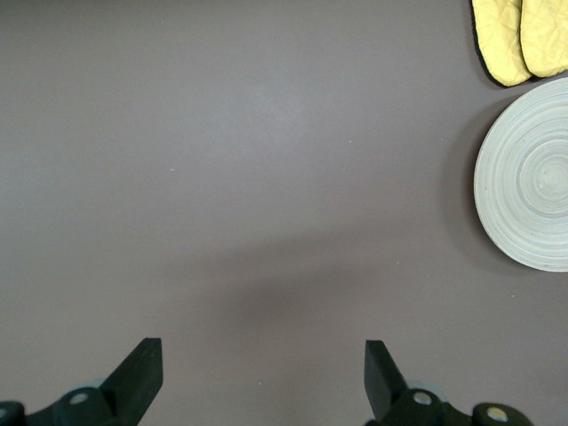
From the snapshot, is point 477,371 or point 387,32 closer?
point 387,32

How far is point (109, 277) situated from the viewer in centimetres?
55.6

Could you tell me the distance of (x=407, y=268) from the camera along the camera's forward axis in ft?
1.869

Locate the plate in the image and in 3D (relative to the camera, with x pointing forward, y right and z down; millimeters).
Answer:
(528,177), at (538, 382, -63)

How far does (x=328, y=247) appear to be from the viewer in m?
0.559

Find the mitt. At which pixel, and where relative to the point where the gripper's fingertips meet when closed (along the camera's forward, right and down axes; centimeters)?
[518,40], offset (34.4, 35.6, -32.5)

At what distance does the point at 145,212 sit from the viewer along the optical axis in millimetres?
543

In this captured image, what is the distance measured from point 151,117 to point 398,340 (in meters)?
0.544

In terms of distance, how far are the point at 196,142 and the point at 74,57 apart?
8.53 inches

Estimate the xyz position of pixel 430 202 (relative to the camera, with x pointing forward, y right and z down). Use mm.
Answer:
(556, 234, -23)

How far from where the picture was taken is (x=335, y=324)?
578 millimetres

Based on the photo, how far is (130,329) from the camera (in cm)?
56.9

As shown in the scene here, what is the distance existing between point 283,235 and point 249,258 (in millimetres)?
66

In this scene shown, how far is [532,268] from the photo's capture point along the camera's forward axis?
578 millimetres

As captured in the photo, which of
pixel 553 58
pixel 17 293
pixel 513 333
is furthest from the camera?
pixel 513 333

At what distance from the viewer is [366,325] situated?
0.580 meters

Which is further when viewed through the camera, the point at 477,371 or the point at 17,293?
the point at 477,371

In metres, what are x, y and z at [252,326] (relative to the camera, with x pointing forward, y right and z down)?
(0.573, -0.057, 0.182)

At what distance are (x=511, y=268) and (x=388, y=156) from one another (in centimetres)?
28.7
